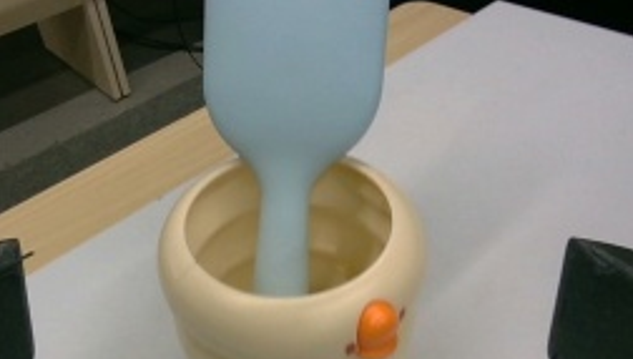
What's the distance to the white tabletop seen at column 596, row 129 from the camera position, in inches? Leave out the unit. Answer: 16.4
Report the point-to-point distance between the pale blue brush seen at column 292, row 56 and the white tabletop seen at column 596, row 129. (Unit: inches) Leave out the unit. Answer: 11.5
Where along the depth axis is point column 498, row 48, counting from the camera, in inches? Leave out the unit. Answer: 20.0
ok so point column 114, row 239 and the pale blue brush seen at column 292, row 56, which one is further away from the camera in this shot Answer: point column 114, row 239
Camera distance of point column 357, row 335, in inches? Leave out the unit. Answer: 7.1
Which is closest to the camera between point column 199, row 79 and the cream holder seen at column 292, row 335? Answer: cream holder seen at column 292, row 335
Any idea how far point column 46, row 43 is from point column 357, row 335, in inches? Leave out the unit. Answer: 85.9
